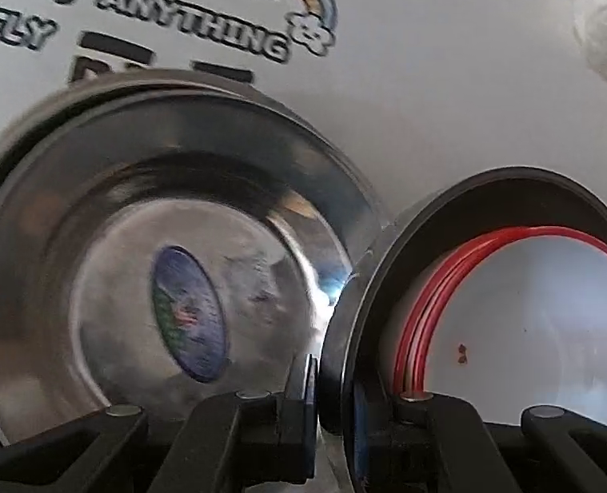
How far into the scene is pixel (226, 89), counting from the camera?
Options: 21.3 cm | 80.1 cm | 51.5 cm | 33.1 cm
21.3 cm
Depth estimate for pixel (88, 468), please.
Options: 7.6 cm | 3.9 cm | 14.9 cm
7.6 cm
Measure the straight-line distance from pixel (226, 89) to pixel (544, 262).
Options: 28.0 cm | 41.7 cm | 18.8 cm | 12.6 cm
12.6 cm
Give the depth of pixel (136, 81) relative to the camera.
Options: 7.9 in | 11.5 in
7.9 in
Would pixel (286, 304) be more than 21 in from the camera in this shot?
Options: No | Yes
No
